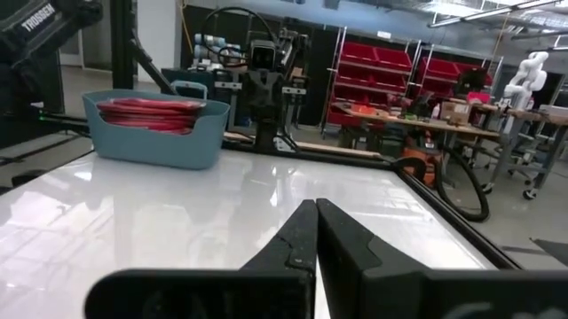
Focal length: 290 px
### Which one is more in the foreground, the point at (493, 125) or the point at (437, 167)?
the point at (437, 167)

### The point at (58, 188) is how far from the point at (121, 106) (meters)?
0.20 m

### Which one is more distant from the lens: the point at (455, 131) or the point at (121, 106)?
the point at (455, 131)

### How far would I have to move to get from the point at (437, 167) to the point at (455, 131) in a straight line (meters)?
0.45 m

